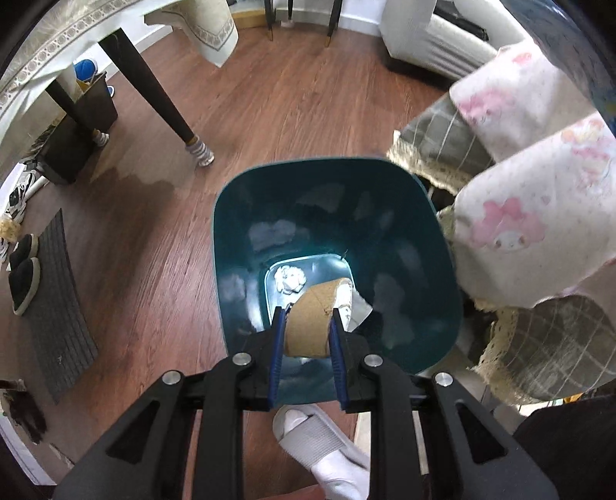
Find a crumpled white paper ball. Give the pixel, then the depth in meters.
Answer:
(289, 279), 0.441 meters

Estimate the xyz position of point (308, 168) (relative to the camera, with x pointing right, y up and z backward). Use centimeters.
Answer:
(0.2, 9.2, -23.8)

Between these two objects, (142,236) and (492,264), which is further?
(142,236)

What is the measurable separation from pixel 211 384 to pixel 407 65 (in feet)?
4.539

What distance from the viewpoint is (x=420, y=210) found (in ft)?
0.795

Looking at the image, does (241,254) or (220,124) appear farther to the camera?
(220,124)

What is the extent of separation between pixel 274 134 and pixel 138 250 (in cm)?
47.2

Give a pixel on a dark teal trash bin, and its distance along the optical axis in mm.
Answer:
(239,231), 280 mm

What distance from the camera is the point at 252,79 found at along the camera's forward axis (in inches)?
27.02

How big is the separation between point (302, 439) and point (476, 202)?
439mm

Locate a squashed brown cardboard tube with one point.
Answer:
[312,323]

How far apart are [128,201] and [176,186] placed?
0.161 metres

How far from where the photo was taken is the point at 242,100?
2.107 feet

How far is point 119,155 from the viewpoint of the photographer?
1.812 ft

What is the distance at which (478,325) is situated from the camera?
33.5cm

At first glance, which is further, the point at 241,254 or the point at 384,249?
the point at 384,249

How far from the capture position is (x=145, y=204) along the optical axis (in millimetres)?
506

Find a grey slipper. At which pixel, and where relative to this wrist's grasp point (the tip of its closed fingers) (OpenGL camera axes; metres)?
(320, 442), offset (0.025, -0.295, -0.189)

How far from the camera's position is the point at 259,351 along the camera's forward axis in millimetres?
86

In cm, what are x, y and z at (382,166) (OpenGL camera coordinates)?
(8.5, 9.9, -24.2)

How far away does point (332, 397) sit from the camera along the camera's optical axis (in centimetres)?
16.4
